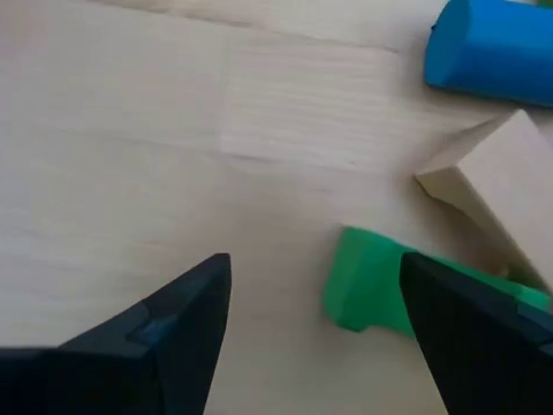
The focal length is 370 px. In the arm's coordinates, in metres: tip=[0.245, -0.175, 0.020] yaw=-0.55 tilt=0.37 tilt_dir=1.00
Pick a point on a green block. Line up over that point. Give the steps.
Green block: at (363, 293)
Where the gripper would land: (314, 256)
Offset right in the picture: about 0.013 m
Offset up in the picture: about -0.008 m
Picture right, in the arm's axes = (cos(yaw), sin(yaw)) = (cos(-0.55), sin(-0.55)) = (0.853, -0.523)
Picture up, in the arm's axes = (-sin(yaw), cos(yaw)) = (0.523, 0.853)
Move = offset right * picture right + offset up * picture up = 0.013 * (0.853, -0.523) + (-0.008) * (0.523, 0.853) = (0.007, -0.014) m
Target = tip + move = (0.245, -0.175) + (0.007, -0.014) = (0.252, -0.189) m
Length of the move = sqrt(0.007^2 + (-0.014)^2) = 0.016 m
Lined up before the move (within 0.02 m)? 0.016 < 0.02, so yes
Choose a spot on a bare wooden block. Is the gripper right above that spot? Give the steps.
Bare wooden block: at (524, 208)
Where the gripper would land: (314, 256)
Offset right in the picture: about 0.062 m
Offset up in the picture: about 0.018 m
Picture right, in the arm's axes = (cos(yaw), sin(yaw)) = (cos(-0.55), sin(-0.55)) = (0.853, -0.523)
Picture up, in the arm's axes = (-sin(yaw), cos(yaw)) = (0.523, 0.853)
Move = offset right * picture right + offset up * picture up = 0.062 * (0.853, -0.523) + 0.018 * (0.523, 0.853) = (0.062, -0.017) m
Target = tip + move = (0.245, -0.175) + (0.062, -0.017) = (0.307, -0.192) m
Length of the move = sqrt(0.062^2 + (-0.017)^2) = 0.064 m
Lined up (within 0.02 m)? 0.064 >= 0.02, so no
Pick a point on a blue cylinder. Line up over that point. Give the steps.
Blue cylinder: at (543, 52)
Where the gripper would land: (314, 256)
Offset right in the picture: about 0.071 m
Offset up in the picture: about 0.067 m
Picture right, in the arm's axes = (cos(yaw), sin(yaw)) = (cos(-0.55), sin(-0.55)) = (0.853, -0.523)
Picture up, in the arm's axes = (-sin(yaw), cos(yaw)) = (0.523, 0.853)
Move = offset right * picture right + offset up * picture up = 0.071 * (0.853, -0.523) + 0.067 * (0.523, 0.853) = (0.096, 0.020) m
Target = tip + move = (0.245, -0.175) + (0.096, 0.020) = (0.341, -0.155) m
Length of the move = sqrt(0.096^2 + 0.020^2) = 0.098 m
Lined up before the move (within 0.02 m)? 0.098 >= 0.02, so no
